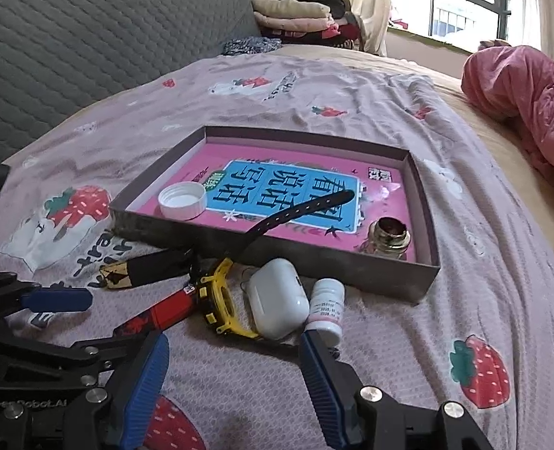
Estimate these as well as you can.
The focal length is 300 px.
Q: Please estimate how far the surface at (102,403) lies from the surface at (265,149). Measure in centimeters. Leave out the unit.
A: 39.1
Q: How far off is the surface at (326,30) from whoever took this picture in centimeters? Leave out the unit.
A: 160.8
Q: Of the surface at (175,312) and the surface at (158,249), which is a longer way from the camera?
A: surface at (158,249)
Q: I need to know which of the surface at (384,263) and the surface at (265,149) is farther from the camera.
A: surface at (265,149)
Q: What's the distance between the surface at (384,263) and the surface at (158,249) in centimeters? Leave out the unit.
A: 19.3
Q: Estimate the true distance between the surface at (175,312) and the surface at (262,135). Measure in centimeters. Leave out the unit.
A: 29.0
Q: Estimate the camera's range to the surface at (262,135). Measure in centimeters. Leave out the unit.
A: 41.2
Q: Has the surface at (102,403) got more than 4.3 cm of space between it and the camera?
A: Yep
